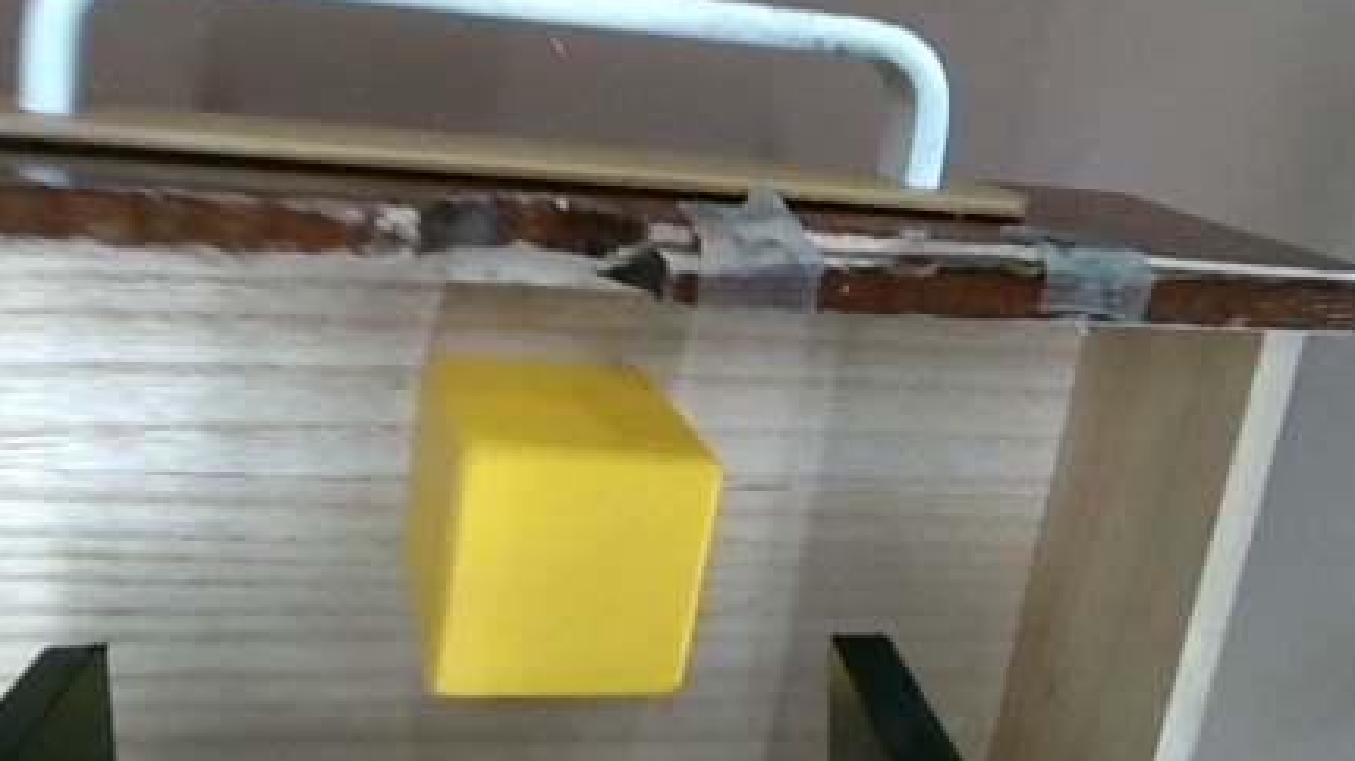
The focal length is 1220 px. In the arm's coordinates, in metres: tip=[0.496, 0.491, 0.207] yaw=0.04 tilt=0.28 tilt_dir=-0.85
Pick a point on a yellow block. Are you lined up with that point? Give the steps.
Yellow block: pixel (564, 488)
Where the gripper would land: (440, 490)
Offset right in the picture: about 0.020 m
Offset up in the picture: about 0.002 m
Picture right, in the arm's axes = (cos(yaw), sin(yaw)) = (cos(0.04), sin(0.04)) = (0.999, 0.040)
Picture up, in the arm's axes = (-sin(yaw), cos(yaw)) = (-0.040, 0.999)
Move = offset right * picture right + offset up * picture up = 0.020 * (0.999, 0.040) + 0.002 * (-0.040, 0.999) = (0.020, 0.003) m
Goal = tip + move = (0.496, 0.491) + (0.020, 0.003) = (0.516, 0.494) m
Distance to move = sqrt(0.020^2 + 0.003^2) = 0.02022 m
Lined up (within 0.02 m)? 0.02022 >= 0.02, so no
